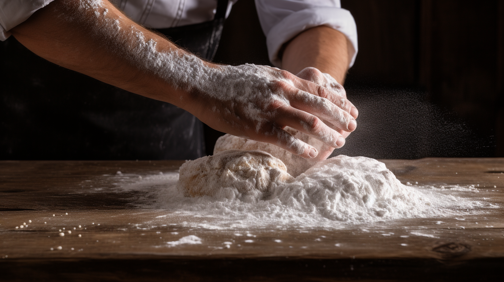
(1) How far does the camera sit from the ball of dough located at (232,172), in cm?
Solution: From the viewpoint of this photo, the ball of dough located at (232,172) is 58.3 cm away.
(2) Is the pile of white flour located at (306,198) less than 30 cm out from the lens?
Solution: no
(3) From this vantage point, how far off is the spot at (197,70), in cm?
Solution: The spot at (197,70) lies at roughly 59.9 cm from the camera.
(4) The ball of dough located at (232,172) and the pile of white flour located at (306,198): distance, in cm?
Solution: Going straight from the ball of dough located at (232,172) to the pile of white flour located at (306,198) covers 9.3 cm.
